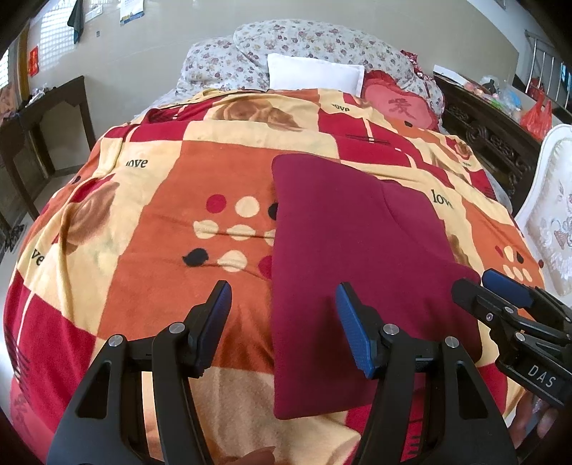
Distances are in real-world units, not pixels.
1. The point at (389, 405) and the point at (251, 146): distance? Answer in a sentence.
distance from the point at (389, 405) to the point at (251, 146) is roughly 34.8 centimetres
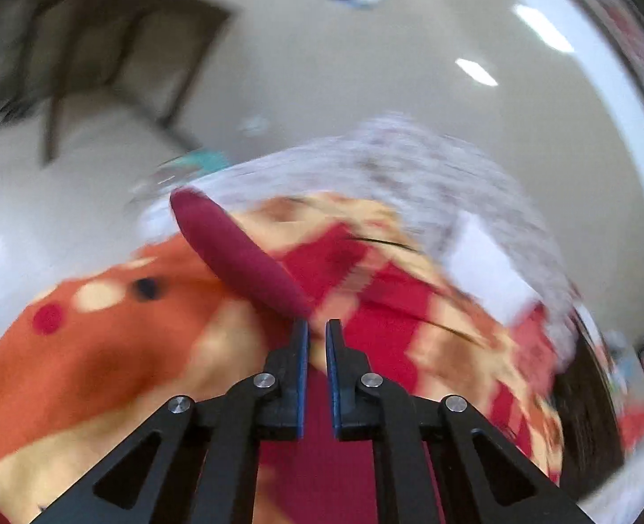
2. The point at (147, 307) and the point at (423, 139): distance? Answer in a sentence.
distance from the point at (147, 307) to the point at (423, 139) is roughly 85.8 centimetres
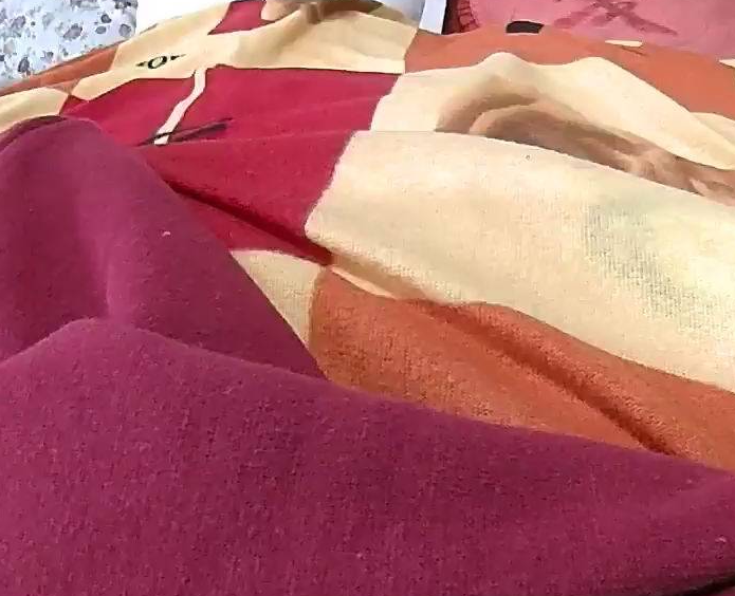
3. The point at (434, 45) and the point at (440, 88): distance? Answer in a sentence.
distance from the point at (434, 45) to the point at (440, 88) is roughly 15.9 centimetres
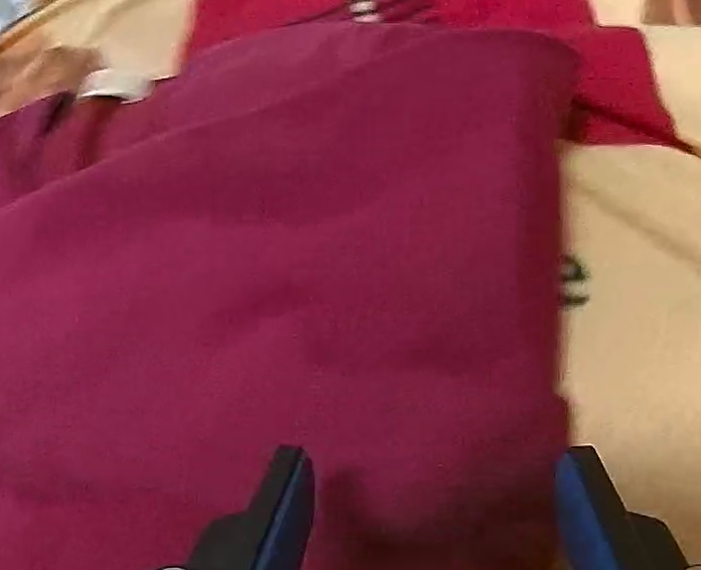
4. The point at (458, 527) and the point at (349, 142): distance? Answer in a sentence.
distance from the point at (458, 527) to the point at (349, 142) is roughly 11.1 centimetres
